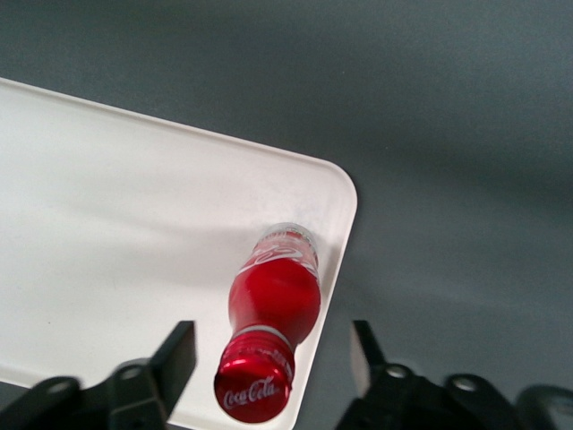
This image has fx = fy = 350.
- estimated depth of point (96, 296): 311 millimetres.
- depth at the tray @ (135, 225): 301 millimetres.
